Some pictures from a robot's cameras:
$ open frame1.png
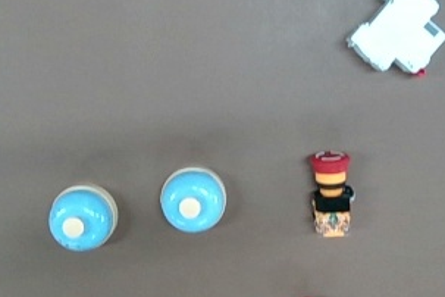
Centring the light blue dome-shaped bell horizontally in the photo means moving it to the right.
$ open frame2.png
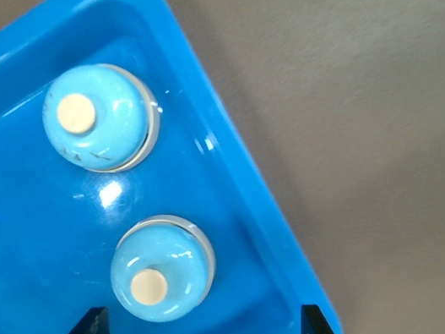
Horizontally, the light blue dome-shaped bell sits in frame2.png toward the left.
